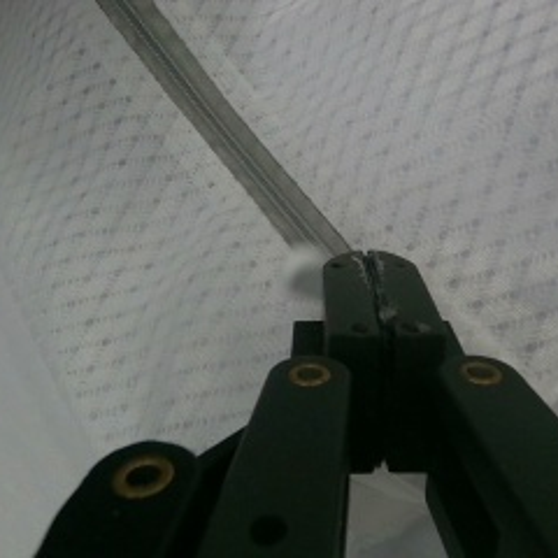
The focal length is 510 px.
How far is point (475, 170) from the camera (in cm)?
12.2
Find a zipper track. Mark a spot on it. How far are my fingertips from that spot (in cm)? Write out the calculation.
Where the fingertips would meet: pixel (376, 308), depth ≈ 11.2 cm
Zipper track: pixel (229, 129), depth ≈ 14.8 cm
Ahead = object depth - fingertip depth = 14.8 - 11.2 = 3.6 cm
Right of the fingertips ≈ -4.0 cm
Down from the fingertips ≈ -5.0 cm
Straight-line distance = √(ahead² + right² + down²) = √(3.6² + (-4.0)² + (-5.0)²) = 7.3 cm
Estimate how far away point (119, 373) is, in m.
0.13
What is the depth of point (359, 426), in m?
0.07
